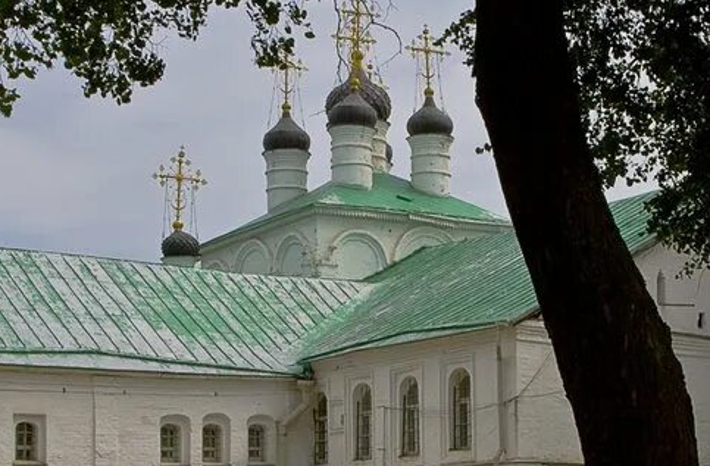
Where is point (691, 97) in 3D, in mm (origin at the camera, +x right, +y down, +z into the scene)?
(2843, -1141, 13633)

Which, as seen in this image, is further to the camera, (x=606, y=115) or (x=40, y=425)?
(x=40, y=425)

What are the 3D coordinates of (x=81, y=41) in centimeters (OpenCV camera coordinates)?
(-195, -136, 1167)

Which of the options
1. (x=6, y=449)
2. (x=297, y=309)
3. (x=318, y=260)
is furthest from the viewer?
(x=318, y=260)

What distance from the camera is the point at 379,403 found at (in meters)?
34.2

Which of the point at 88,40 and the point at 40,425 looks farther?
the point at 40,425

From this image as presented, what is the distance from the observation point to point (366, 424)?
35.2 metres

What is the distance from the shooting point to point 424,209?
4925 cm

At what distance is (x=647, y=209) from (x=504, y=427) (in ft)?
54.6

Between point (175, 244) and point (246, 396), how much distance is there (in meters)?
22.9

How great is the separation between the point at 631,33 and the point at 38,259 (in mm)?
25841

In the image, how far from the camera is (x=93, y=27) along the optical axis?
38.3 ft

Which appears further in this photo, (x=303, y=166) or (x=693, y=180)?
(x=303, y=166)

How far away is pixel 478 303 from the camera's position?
33100mm

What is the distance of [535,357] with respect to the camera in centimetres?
3124

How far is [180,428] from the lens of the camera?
116 ft

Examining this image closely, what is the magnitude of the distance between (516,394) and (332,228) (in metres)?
17.5

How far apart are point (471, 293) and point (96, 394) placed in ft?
27.0

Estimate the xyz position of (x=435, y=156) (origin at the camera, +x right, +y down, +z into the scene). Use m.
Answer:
(2.58, -2.43, 51.59)

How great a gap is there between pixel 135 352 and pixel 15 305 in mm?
2827

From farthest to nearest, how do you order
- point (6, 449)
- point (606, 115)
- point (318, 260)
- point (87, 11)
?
point (318, 260)
point (6, 449)
point (606, 115)
point (87, 11)

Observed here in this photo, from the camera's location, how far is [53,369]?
33558 millimetres

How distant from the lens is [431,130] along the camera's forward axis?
51210 mm
